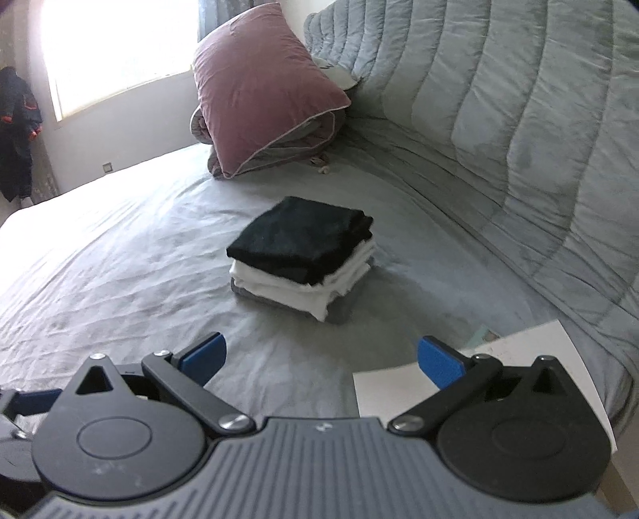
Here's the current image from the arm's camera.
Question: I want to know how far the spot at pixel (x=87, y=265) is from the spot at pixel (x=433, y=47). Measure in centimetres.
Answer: Somewhere around 100.9 cm.

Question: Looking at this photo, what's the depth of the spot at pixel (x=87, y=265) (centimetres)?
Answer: Its depth is about 59.4 cm.

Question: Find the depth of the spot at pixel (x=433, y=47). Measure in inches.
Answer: It's 20.3 in away.

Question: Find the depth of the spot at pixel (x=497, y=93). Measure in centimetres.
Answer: The depth is 39.5 cm.

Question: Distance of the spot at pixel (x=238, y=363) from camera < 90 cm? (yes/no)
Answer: Yes.

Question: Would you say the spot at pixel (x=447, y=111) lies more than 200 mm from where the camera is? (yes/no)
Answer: Yes.

